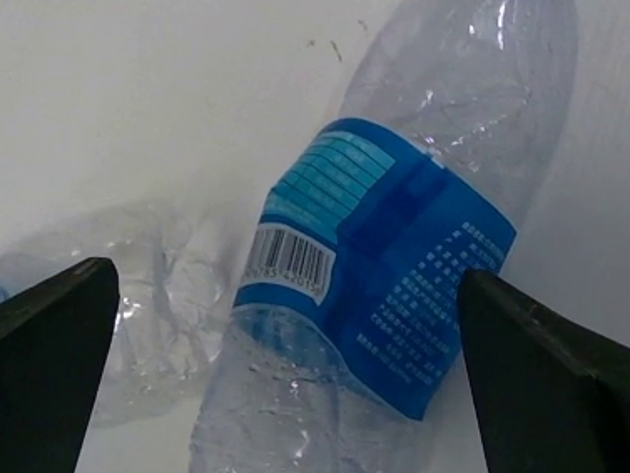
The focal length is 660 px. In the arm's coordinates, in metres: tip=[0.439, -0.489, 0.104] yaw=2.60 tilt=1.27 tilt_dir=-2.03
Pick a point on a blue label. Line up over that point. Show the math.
Blue label: at (371, 229)
Going straight down, the gripper lands at: (297, 294)
Offset right in the picture ~ 0.016 m
Offset up in the picture ~ 0.021 m
Picture right, in the arm's axes = (cos(yaw), sin(yaw)) = (cos(2.60), sin(2.60)) = (-0.857, 0.516)
Picture up, in the arm's axes = (-sin(yaw), cos(yaw)) = (-0.516, -0.857)
Move = offset right * picture right + offset up * picture up = 0.016 * (-0.857, 0.516) + 0.021 * (-0.516, -0.857) = (-0.025, -0.010) m
Target = tip + move = (0.439, -0.489) + (-0.025, -0.010) = (0.414, -0.499) m
Length of the move = sqrt((-0.025)**2 + (-0.010)**2) = 0.027 m
Lined up before moving (within 0.02 m)? 0.027 >= 0.02, so no
